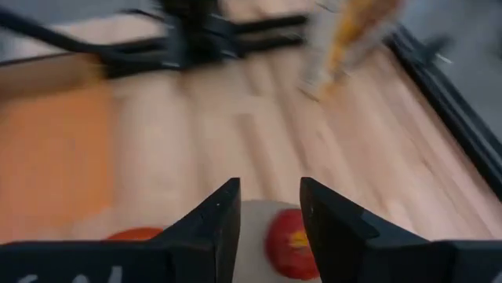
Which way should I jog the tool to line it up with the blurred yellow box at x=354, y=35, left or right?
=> right
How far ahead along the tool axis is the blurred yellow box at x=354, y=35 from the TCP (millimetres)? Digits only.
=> 308
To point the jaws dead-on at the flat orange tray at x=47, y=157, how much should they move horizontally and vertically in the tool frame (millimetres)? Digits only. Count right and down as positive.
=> [-319, 100]
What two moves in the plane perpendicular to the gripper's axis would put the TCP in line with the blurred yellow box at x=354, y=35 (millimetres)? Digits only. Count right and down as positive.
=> [143, -73]
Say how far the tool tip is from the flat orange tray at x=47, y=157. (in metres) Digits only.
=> 0.421
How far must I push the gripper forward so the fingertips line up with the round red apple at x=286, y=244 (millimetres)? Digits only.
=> 104
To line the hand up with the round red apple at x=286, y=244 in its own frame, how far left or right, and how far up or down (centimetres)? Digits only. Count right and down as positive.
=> [2.6, 12.5]
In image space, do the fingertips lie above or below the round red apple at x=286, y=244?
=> above
